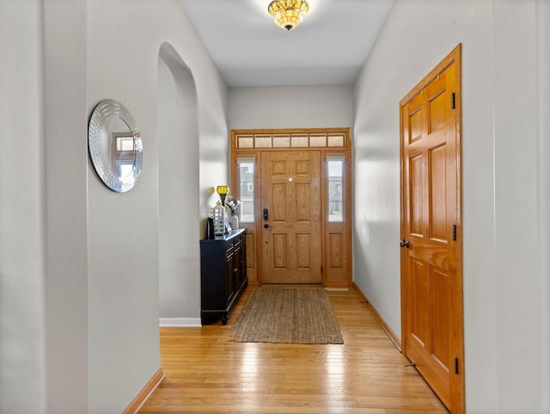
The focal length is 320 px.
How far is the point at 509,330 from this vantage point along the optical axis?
49.4 inches

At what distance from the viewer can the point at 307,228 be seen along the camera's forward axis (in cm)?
509

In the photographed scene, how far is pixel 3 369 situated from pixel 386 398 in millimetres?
2055

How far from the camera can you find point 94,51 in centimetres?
160

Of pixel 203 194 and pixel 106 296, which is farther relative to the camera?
pixel 203 194

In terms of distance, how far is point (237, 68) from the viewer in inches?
171

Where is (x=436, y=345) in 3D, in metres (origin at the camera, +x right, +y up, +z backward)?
(1.05, -0.90, -2.09)

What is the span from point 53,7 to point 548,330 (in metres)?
2.14

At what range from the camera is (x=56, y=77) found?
4.12 ft

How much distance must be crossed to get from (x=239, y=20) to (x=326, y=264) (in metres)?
3.53

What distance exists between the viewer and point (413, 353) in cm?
248

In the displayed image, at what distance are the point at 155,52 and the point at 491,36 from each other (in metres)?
2.09

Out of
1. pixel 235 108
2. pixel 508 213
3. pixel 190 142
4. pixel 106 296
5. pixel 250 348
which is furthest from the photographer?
pixel 235 108

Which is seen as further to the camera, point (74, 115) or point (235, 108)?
point (235, 108)

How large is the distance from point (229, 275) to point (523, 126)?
300cm

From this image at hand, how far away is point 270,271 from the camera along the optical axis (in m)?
5.13

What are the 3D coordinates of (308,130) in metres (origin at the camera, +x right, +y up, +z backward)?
(0.53, 1.20, -5.05)

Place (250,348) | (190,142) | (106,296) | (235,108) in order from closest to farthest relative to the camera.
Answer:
(106,296) < (250,348) < (190,142) < (235,108)

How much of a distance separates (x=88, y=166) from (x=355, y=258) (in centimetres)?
410

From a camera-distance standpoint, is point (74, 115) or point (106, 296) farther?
point (106, 296)

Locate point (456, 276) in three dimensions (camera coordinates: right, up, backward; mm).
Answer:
(1019, -390, -1806)

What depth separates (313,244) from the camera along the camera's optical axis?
16.7 feet

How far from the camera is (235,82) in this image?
4.86 m
